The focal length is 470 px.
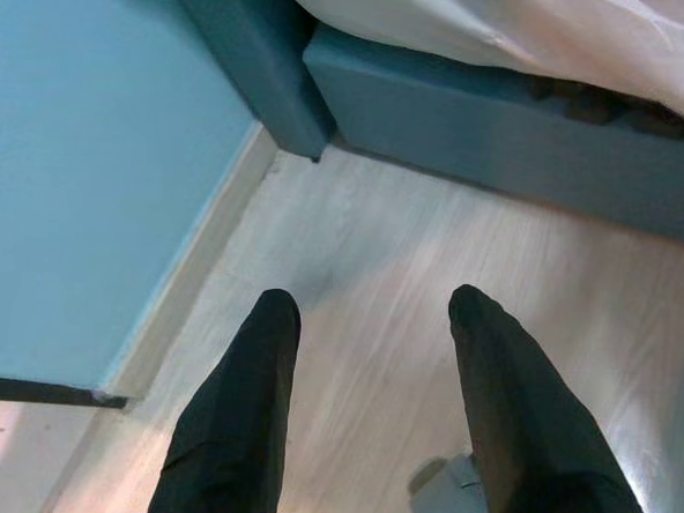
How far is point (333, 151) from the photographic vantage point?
2.333 feet

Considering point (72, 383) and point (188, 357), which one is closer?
point (72, 383)

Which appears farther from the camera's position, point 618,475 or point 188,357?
point 188,357

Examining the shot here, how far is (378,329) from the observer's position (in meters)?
0.613

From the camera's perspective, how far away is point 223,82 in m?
0.589

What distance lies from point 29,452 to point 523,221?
773 mm

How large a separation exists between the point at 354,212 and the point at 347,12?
1.011ft

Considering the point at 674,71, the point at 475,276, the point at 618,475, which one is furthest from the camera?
the point at 475,276

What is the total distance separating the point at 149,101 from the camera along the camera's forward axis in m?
0.504

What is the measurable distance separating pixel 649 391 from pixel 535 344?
535 mm

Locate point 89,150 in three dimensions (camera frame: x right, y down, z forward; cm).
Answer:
(-25.1, -10.5, 46.4)

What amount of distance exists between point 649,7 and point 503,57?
0.345ft

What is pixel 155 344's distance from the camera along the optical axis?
0.650 metres

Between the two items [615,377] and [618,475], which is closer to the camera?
[618,475]

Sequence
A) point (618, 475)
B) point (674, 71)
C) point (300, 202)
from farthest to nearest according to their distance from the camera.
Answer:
point (300, 202), point (674, 71), point (618, 475)

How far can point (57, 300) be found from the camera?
495mm

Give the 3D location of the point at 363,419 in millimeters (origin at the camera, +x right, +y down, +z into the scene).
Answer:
(26, 199, 579)

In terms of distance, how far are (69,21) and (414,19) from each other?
295mm

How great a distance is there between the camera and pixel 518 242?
597 millimetres

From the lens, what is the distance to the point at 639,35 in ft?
0.947

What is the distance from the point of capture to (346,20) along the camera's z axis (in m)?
0.424

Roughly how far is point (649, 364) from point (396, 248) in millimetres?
316

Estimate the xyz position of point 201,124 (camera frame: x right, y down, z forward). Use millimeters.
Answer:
(-175, -165, 586)
